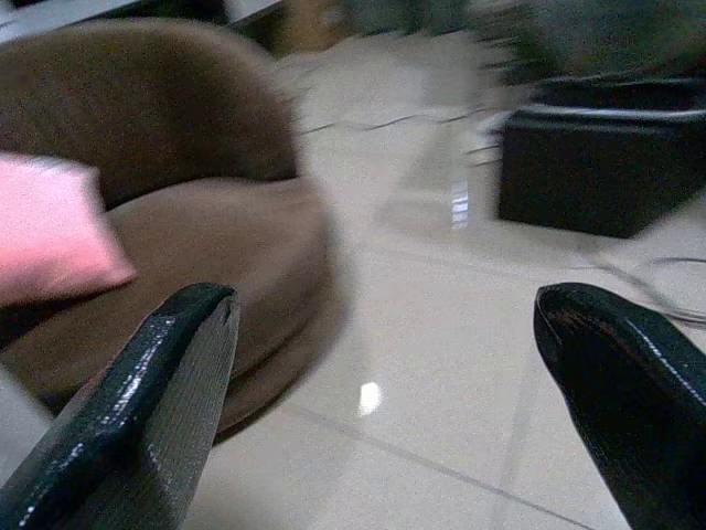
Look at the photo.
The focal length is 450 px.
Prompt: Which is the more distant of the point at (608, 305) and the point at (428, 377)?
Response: point at (428, 377)

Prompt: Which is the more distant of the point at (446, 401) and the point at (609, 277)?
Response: point at (609, 277)

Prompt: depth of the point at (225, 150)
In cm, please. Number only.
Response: 96.6

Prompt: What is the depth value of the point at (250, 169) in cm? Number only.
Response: 95.8

